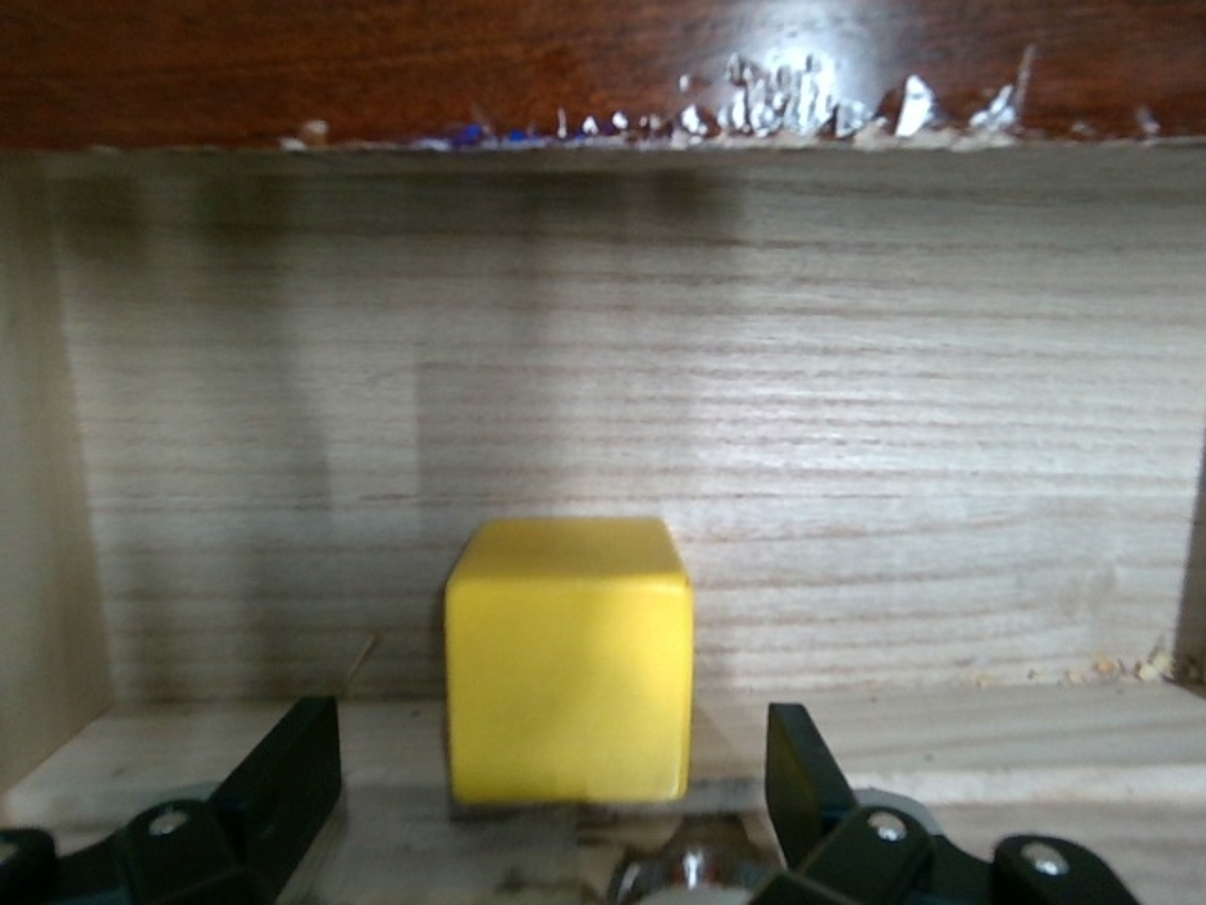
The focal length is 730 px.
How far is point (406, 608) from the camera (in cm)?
19.2
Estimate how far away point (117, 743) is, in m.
0.176
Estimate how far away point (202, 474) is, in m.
0.184
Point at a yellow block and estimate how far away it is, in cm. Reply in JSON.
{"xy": [568, 611], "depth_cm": 14.5}
